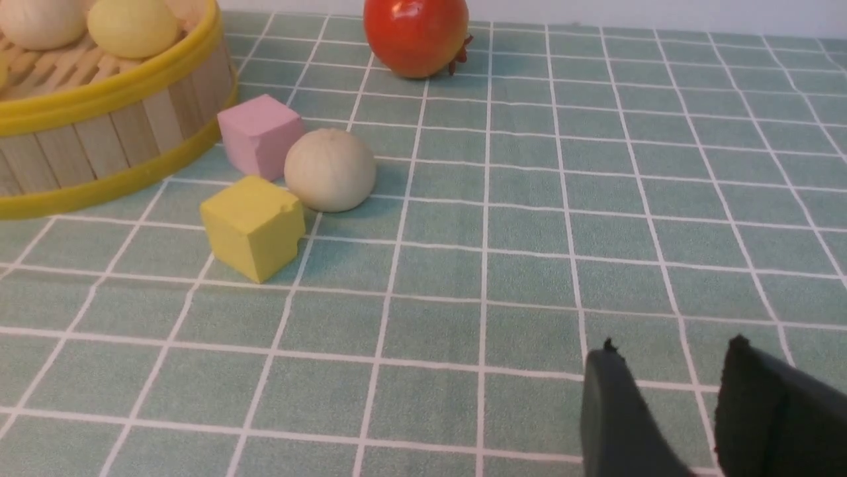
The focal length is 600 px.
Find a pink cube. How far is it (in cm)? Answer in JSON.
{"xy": [263, 128], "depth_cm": 35.2}
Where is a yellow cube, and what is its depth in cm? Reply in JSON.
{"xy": [251, 214], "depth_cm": 29.6}
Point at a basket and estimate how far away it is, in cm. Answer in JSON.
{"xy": [110, 118], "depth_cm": 33.0}
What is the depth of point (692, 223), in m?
0.356
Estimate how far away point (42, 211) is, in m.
0.342
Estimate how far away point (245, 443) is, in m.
0.248
